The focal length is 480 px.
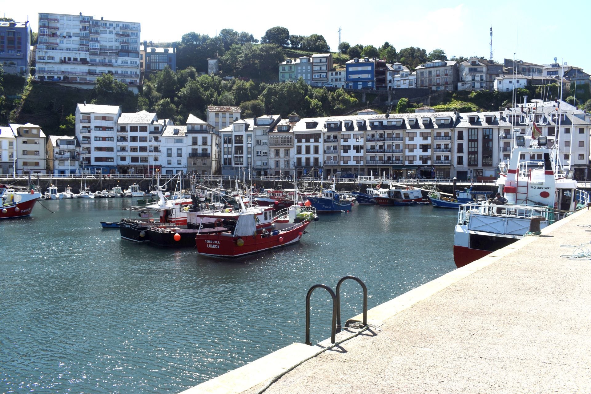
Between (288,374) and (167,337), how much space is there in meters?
11.2

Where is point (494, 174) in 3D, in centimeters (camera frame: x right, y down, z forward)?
(3224, -371, 7775)

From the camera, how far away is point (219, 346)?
15.7 m

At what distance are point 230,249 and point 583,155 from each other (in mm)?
64513

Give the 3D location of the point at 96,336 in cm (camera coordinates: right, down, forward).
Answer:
(-697, 488, 1681)

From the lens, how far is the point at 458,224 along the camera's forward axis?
2325cm

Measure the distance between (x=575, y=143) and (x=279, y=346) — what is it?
73.1m

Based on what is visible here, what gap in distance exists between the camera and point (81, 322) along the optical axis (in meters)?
18.3

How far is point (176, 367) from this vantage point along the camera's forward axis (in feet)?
46.8

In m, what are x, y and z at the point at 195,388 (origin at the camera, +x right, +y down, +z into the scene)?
(-1.28, 2.46, 6.17)

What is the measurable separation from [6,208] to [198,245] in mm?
32517

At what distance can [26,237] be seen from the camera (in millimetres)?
39188

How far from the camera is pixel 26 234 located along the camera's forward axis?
134ft

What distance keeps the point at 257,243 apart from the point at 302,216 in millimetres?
9411

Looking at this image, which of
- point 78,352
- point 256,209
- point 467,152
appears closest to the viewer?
point 78,352

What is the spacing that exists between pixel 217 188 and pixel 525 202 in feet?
156

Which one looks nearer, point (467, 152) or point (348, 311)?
point (348, 311)

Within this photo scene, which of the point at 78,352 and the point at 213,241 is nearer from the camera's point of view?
the point at 78,352

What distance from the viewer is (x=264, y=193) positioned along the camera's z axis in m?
62.8

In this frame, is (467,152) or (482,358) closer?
(482,358)

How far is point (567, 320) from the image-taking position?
337 inches

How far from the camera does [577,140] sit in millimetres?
72938

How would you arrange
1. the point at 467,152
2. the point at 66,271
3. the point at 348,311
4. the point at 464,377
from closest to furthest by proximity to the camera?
the point at 464,377
the point at 348,311
the point at 66,271
the point at 467,152
